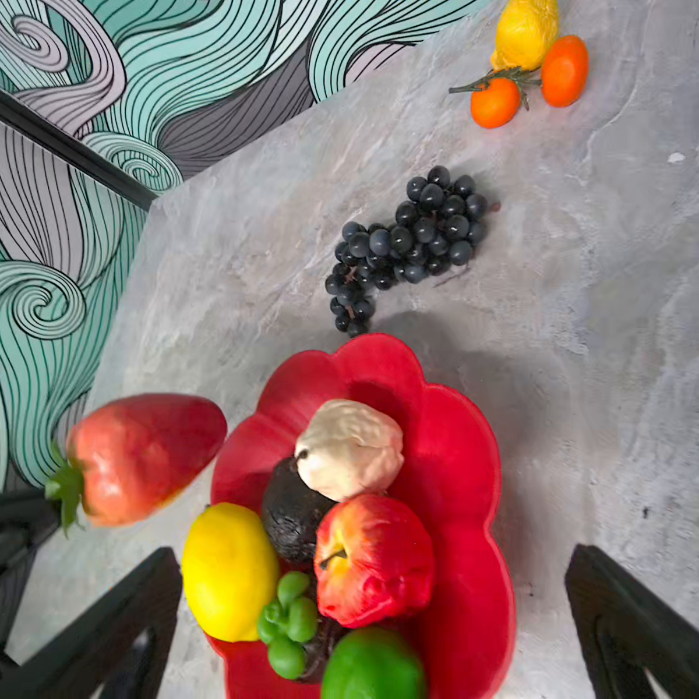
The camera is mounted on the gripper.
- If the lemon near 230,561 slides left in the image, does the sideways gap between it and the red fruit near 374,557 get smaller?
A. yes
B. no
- B.
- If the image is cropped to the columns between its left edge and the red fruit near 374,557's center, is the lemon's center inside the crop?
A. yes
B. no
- A.
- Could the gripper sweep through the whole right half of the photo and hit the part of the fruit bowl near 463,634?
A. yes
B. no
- A.
